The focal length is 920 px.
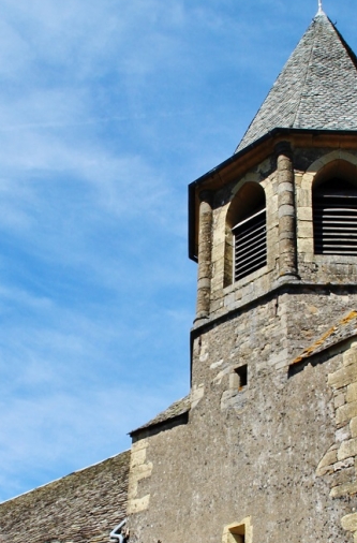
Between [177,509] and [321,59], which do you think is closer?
[177,509]

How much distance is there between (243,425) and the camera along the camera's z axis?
39.4 ft

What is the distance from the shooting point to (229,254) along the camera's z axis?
14.3 metres

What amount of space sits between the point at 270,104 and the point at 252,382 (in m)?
5.69

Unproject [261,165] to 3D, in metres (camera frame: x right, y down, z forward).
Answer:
(1.27, -1.61, 14.42)

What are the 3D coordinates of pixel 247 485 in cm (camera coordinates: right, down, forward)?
(87, 270, 1143)

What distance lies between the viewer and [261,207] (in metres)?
14.6

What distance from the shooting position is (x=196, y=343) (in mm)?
13677

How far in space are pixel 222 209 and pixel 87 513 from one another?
5428mm

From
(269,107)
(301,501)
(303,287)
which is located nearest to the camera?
(301,501)

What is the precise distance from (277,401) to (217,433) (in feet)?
3.59

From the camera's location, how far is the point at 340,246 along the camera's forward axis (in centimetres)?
1327

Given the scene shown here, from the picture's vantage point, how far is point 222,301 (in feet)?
45.2

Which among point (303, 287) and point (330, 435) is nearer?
point (330, 435)

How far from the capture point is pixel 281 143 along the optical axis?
46.1ft

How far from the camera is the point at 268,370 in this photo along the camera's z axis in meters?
12.1

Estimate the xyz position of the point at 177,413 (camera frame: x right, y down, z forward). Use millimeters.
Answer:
(-14, 2044, 13120)

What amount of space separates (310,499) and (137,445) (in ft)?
12.1

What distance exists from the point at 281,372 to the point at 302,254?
6.48ft

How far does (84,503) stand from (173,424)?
3.56 meters

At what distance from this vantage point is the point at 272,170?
14.1m

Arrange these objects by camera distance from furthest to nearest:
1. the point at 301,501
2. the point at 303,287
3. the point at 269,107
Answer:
the point at 269,107 > the point at 303,287 > the point at 301,501

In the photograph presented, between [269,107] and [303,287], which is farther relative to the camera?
[269,107]
